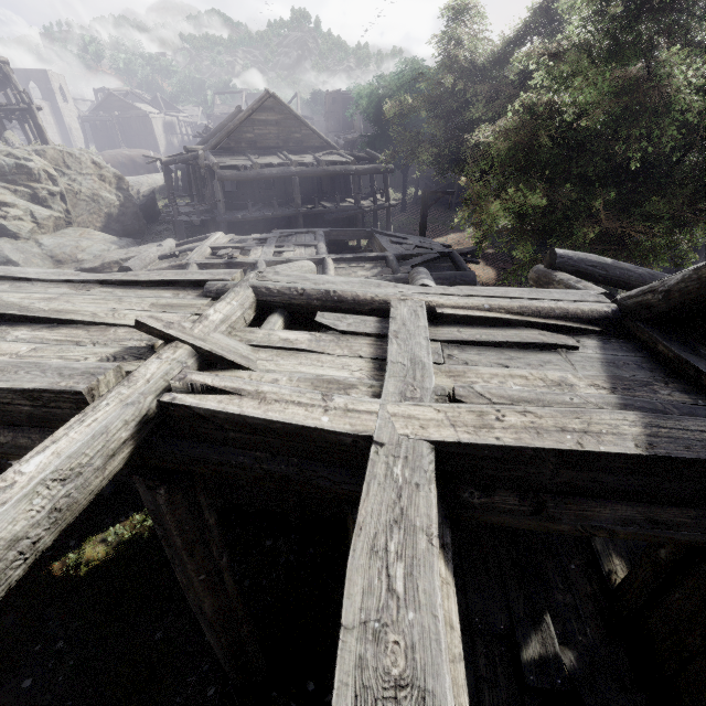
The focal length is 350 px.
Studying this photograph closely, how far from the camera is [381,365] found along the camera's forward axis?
324cm

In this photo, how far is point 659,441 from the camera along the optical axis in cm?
212

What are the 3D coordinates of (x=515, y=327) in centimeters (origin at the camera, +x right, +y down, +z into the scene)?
(176, -28, 381)

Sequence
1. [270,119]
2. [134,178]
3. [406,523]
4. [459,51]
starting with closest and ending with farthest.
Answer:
1. [406,523]
2. [459,51]
3. [270,119]
4. [134,178]

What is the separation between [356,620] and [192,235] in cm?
2940

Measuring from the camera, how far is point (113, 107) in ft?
176

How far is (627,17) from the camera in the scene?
26.7 feet

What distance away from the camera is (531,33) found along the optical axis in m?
16.0

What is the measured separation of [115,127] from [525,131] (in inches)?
2385

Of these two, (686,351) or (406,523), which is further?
(686,351)

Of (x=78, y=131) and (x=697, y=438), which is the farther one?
(x=78, y=131)

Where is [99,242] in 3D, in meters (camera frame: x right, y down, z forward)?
(-13.32, -5.83, 18.58)

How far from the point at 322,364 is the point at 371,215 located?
33.1 meters

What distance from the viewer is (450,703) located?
1117 millimetres

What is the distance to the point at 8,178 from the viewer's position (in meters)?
17.5

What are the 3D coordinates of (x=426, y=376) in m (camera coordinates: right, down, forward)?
(0.58, 0.19, 2.79)

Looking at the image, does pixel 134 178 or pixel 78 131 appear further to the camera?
pixel 78 131

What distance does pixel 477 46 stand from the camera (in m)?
16.2

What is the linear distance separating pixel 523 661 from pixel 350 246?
56.3 feet

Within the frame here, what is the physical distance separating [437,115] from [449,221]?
45.4ft

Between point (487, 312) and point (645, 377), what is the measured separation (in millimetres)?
1502

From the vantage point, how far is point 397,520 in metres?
1.70

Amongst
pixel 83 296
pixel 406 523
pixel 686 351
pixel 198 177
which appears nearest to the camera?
pixel 406 523
